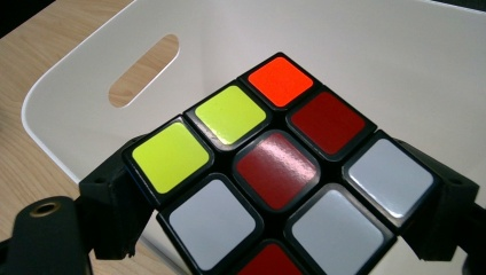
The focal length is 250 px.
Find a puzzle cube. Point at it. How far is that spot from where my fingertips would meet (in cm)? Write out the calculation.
Where the fingertips would meet: pixel (262, 151), depth ≈ 11.2 cm
Puzzle cube: pixel (274, 172), depth ≈ 6.8 cm
Forward = object depth − fingertip depth = 6.8 − 11.2 = -4.4 cm
Right of the fingertips ≈ 0.0 cm
Down from the fingertips ≈ 0.3 cm
Total distance = √(forward² + right² + down²) = √((-4.4)² + 0.0² + 0.3²) = 4.4 cm
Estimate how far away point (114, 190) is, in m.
0.07
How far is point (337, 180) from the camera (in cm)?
7.1
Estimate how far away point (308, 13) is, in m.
0.19
